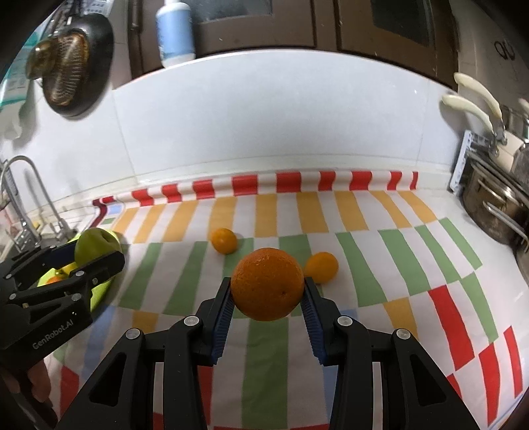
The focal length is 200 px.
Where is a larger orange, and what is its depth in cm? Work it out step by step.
Pixel: (267, 279)
Opposite edges: (232, 296), (302, 272)
Span in pixels = √((302 - 232)² + (296 - 272)²) = 74 px
Real span ≈ 3.9 cm
Depth = focal length · real span / span in pixels = 200 · 3.9 / 74 = 10.5 cm
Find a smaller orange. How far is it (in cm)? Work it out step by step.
Pixel: (322, 266)
Opposite edges: (308, 258), (334, 276)
Span in pixels = √((334 - 308)² + (276 - 258)²) = 32 px
Real span ≈ 3.3 cm
Depth = focal length · real span / span in pixels = 200 · 3.3 / 32 = 20.6 cm
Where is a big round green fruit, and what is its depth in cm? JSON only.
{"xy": [96, 242], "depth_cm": 12.1}
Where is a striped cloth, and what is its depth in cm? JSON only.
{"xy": [417, 268], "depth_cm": 21.0}
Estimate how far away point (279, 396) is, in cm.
12.6
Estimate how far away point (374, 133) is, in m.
0.305
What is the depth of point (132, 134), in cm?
28.7
